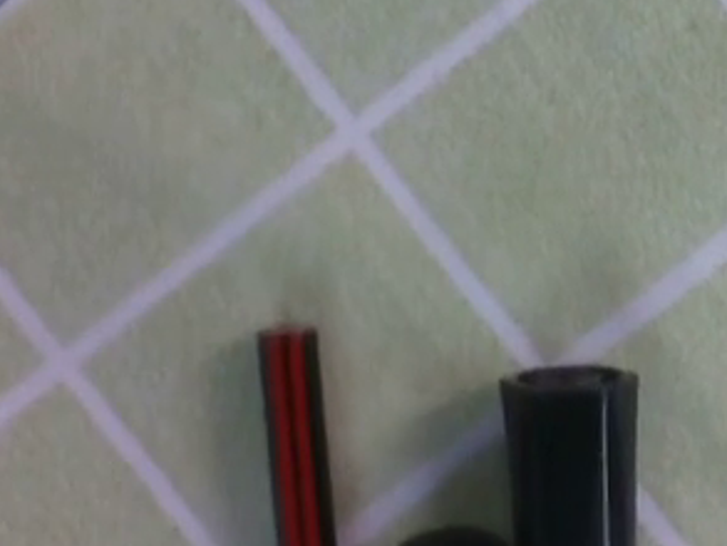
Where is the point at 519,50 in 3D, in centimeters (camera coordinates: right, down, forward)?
(2.0, -2.8, 18.8)

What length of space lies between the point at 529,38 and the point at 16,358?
0.254 feet

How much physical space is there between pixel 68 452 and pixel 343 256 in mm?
44

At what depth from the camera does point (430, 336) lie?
0.191 meters

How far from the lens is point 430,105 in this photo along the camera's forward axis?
0.622ft

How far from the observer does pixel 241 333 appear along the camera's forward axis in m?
0.194

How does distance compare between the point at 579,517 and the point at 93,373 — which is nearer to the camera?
the point at 579,517

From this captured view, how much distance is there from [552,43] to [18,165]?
7.0 cm

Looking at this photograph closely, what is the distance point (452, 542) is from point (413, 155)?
4.8 cm

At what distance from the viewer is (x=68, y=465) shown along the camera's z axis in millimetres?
198

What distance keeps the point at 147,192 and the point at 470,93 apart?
43 millimetres

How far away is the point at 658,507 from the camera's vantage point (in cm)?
18.9

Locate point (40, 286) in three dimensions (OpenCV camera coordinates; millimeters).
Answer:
(-41, 2, 197)

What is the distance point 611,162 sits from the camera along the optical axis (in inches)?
7.37

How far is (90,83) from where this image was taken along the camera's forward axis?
0.638 ft

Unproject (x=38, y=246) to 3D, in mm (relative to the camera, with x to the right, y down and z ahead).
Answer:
(-41, -3, 196)

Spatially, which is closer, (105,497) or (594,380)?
(594,380)

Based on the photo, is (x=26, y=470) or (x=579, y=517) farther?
(x=26, y=470)

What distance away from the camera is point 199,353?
0.639 ft

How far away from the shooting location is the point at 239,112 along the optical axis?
192 millimetres
